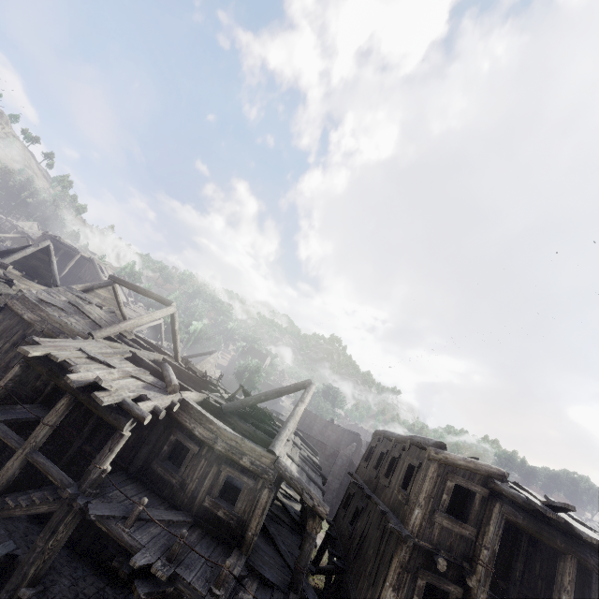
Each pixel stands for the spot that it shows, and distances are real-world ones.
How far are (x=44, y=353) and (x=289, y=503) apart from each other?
1445 centimetres

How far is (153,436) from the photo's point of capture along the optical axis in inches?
444

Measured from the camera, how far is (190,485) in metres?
10.8

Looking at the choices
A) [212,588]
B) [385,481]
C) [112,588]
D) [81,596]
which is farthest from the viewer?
[385,481]

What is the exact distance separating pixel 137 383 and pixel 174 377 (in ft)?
5.40

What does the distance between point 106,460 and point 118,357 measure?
4400 mm

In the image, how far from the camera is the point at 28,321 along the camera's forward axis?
13.2 meters

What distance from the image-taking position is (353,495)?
631 inches

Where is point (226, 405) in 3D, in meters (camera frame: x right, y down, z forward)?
(-3.40, 4.92, 13.87)

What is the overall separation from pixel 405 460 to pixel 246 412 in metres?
7.68

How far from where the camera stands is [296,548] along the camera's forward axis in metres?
12.6

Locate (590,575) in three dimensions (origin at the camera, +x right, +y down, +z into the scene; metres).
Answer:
(10.17, 9.64, 10.48)

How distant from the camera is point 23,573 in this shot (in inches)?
319

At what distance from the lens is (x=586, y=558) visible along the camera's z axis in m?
8.88

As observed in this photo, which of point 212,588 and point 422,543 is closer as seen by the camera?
point 212,588

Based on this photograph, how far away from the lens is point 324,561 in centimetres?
1886

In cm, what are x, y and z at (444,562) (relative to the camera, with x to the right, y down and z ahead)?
(421, 764, 872)

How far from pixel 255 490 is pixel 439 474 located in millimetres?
6299

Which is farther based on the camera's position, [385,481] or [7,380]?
[385,481]

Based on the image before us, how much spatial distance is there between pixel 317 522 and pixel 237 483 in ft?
21.0

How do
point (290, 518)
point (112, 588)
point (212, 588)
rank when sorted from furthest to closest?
point (290, 518) → point (112, 588) → point (212, 588)

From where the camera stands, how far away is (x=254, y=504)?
10453 millimetres

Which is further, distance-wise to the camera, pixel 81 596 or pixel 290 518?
pixel 290 518
